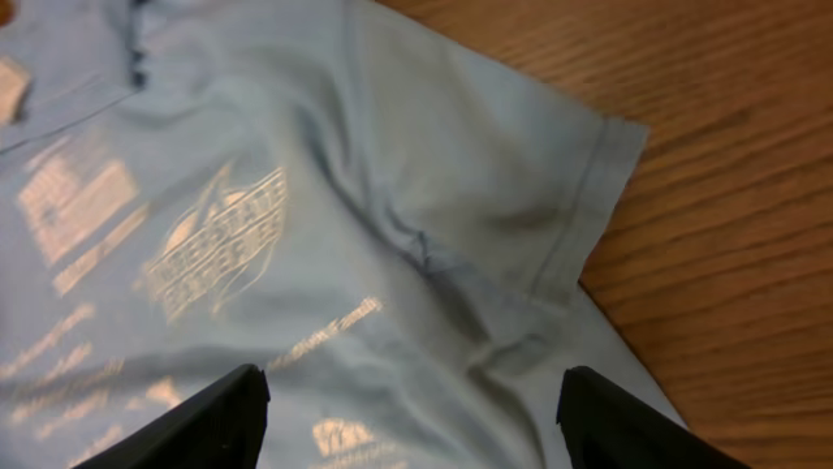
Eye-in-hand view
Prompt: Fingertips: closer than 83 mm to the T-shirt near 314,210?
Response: no

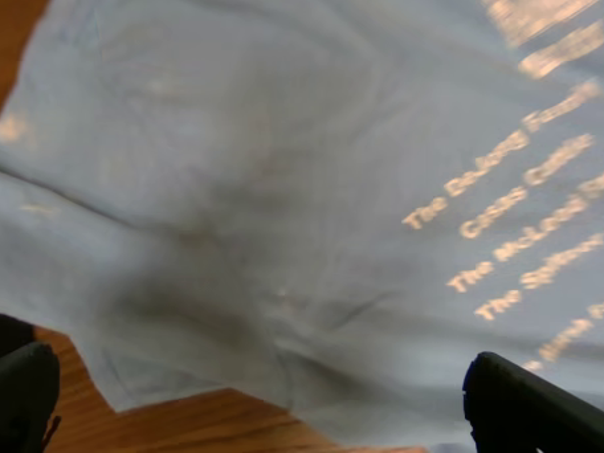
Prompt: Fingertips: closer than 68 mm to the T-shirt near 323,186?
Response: no

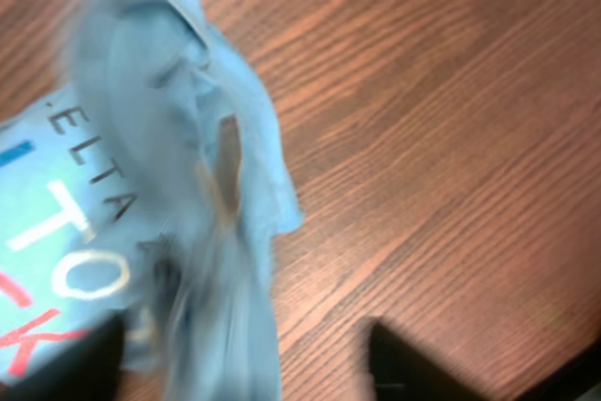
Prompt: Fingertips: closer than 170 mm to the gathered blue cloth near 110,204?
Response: yes

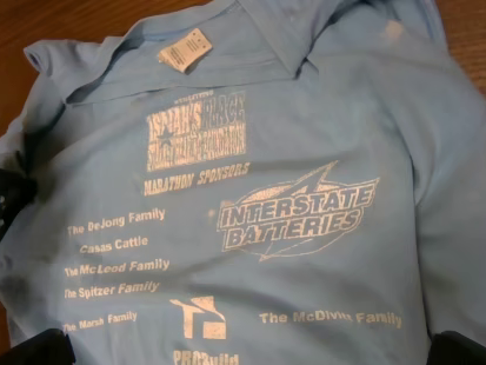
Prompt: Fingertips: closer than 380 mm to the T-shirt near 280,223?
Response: yes

